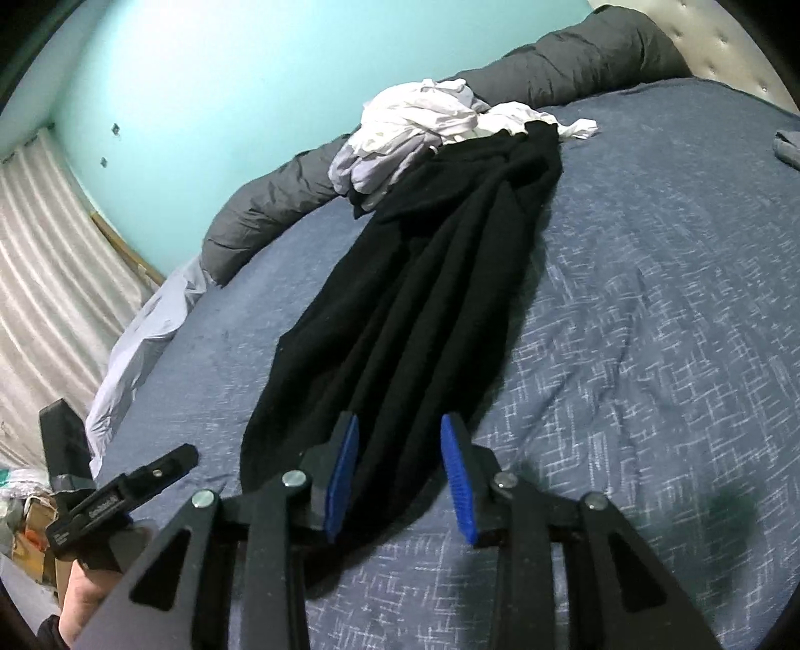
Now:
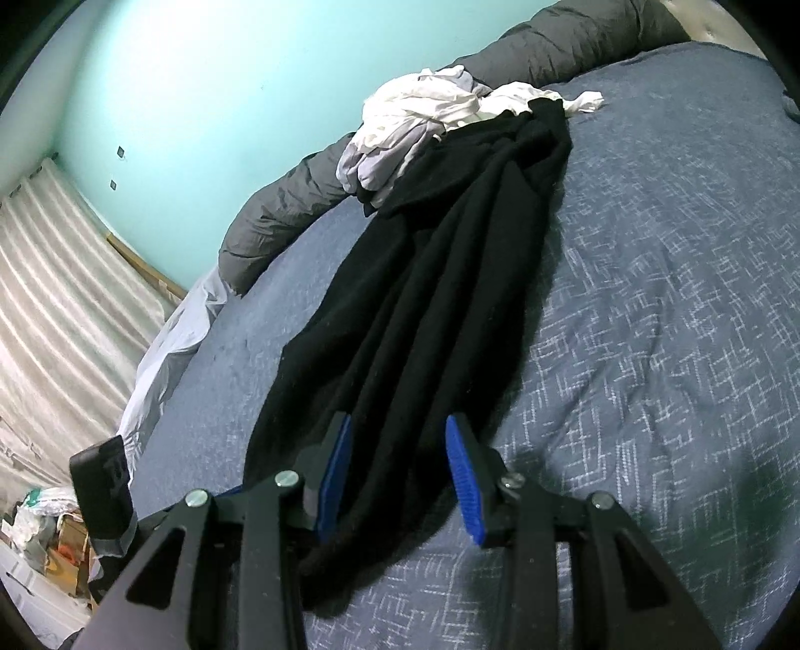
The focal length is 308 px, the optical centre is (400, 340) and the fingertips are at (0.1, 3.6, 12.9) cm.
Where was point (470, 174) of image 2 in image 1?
[464, 189]
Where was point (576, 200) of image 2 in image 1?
[561, 221]
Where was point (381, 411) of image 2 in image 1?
[374, 406]
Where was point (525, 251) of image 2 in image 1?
[511, 266]
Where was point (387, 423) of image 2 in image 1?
[380, 417]
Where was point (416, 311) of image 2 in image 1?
[410, 315]
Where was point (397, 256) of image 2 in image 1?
[392, 261]
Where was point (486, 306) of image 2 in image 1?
[475, 314]
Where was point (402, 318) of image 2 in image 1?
[397, 321]
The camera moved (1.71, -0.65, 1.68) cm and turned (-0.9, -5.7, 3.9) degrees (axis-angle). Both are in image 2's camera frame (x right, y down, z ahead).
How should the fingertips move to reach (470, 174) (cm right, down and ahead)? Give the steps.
Same point in image 1: (464, 189)
Lens distortion: too large to triangulate
Estimated depth ≈ 27.5 cm
Right of the camera ≈ 7.1 cm
Down from the camera ≈ -16.9 cm
From the fingertips = (right, down, depth) - fingertips = (7.1, -16.9, 27.5) - (0.1, 3.6, 12.9) = (7.0, -20.5, 14.6) cm
Between the fingers? no
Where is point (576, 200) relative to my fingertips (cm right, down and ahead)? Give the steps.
Same point in image 1: (561, 221)
Lens distortion: too large to triangulate
Estimated depth ≈ 22.0 cm
Right of the camera ≈ 15.7 cm
Down from the camera ≈ -12.5 cm
From the fingertips = (right, down, depth) - fingertips = (15.7, -12.5, 22.0) - (0.1, 3.6, 12.9) = (15.6, -16.1, 9.1) cm
Between the fingers? no
